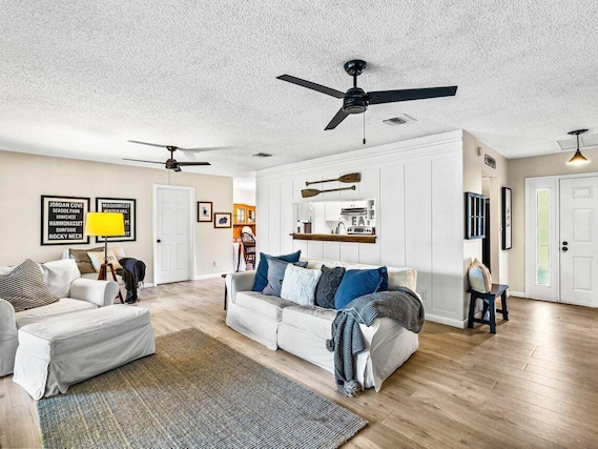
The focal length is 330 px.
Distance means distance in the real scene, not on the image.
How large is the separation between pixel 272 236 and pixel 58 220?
364 centimetres

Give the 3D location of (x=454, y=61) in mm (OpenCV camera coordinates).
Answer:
(1074, -1125, 2241)

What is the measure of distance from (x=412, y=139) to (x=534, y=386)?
2980mm

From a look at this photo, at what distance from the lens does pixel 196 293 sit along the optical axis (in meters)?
5.81

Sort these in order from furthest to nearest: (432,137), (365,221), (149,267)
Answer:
(149,267) > (365,221) > (432,137)

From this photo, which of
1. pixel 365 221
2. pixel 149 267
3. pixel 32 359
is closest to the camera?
pixel 32 359

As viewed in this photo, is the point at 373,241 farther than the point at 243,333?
Yes

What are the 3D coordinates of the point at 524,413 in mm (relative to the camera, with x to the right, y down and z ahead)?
(1517, 1270, 2177)

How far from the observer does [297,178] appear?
19.6 feet

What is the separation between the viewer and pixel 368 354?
245cm

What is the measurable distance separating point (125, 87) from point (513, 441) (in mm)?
3708

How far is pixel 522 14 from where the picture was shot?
174cm

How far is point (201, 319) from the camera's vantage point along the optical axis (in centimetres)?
430

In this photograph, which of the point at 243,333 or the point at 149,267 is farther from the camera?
the point at 149,267

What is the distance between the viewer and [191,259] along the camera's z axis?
718 cm

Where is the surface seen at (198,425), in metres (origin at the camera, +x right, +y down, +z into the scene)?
(-0.64, 1.28, 2.07)

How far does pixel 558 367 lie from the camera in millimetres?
2849

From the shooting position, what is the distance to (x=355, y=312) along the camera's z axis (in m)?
2.52

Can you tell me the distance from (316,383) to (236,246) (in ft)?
21.1

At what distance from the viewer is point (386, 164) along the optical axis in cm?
465

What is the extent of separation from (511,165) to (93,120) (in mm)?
6233

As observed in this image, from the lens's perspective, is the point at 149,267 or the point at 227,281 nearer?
the point at 227,281

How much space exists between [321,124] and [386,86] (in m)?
1.17
